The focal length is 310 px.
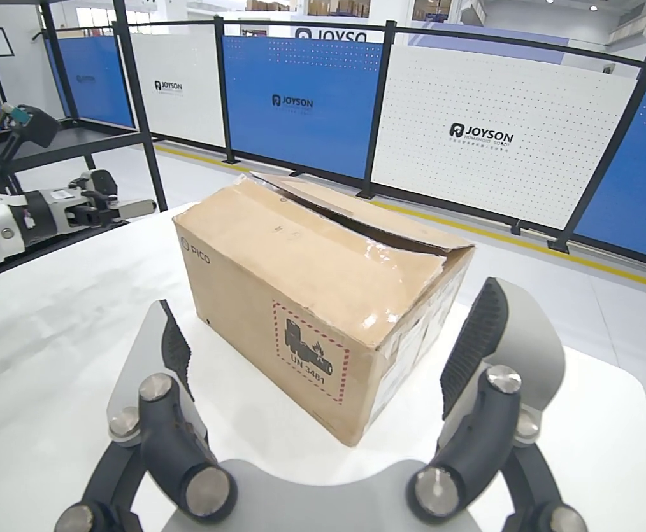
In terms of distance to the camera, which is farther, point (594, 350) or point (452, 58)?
point (452, 58)

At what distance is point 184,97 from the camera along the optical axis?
9.482ft

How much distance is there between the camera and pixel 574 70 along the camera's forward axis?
1.573m

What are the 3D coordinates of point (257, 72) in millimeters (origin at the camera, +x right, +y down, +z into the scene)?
(-541, -1542, 2511)

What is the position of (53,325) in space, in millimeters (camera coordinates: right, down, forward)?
(-399, 90, 458)

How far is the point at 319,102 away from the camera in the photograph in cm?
239.5

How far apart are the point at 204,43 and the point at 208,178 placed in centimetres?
121.0

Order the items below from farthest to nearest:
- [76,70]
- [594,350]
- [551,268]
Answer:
[76,70]
[551,268]
[594,350]

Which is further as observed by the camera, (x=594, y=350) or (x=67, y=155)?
(x=594, y=350)

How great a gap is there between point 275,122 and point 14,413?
105.36 inches

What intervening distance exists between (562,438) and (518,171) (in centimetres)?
203.3

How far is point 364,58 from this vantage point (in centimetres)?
210.7

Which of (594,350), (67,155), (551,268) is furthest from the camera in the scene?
(551,268)

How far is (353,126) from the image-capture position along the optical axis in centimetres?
236.0

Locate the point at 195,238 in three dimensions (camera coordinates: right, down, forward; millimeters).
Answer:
(-149, -27, 364)

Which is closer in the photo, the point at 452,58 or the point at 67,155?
the point at 67,155

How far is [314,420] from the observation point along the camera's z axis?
0.358 meters

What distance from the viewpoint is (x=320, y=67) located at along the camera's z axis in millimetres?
2276

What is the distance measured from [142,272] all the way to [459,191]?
2134mm

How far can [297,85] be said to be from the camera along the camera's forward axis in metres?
2.417

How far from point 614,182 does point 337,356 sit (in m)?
2.302

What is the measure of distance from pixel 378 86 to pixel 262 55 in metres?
0.997

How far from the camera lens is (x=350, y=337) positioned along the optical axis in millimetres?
250
